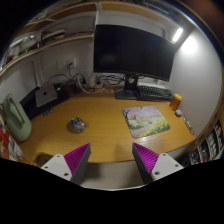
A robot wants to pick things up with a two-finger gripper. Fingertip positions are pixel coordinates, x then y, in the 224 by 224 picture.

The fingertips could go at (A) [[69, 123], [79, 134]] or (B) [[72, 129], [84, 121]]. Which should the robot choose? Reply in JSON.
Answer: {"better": "B", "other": "slips"}

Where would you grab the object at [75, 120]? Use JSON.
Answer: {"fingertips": [[71, 128], [85, 120]]}

